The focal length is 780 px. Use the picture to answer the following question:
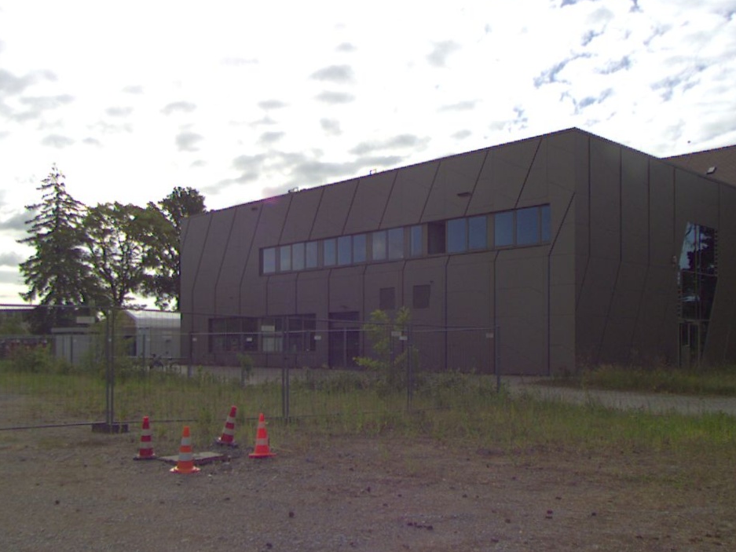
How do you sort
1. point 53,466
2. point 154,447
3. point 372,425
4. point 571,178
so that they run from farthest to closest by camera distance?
point 571,178, point 372,425, point 154,447, point 53,466

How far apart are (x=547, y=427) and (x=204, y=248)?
3992cm

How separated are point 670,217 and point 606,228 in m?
6.38

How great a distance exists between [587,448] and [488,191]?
83.5ft

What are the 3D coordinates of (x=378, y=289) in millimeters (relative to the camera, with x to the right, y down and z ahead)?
(511, 683, 40211)

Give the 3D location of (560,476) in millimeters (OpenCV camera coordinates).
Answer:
(2175, 2197, 8949)

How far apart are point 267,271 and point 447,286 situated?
1381cm

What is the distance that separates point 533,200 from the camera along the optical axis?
34343mm

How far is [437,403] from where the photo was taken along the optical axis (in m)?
18.2

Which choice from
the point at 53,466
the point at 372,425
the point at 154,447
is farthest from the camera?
the point at 372,425

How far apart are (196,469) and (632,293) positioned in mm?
30663

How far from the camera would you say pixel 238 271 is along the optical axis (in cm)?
4864

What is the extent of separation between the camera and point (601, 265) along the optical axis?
112 feet

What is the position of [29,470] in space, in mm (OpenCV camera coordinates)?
(-3811, 2097, 8348)

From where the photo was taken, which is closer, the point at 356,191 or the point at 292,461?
the point at 292,461

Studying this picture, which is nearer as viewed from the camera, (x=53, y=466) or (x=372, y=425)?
(x=53, y=466)

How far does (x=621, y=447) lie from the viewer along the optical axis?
11.8m

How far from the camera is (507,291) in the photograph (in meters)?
34.9

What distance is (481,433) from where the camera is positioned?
44.7ft

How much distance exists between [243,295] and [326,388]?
1133 inches

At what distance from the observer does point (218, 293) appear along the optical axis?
50084mm

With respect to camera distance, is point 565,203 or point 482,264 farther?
point 482,264

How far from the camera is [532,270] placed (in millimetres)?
34153
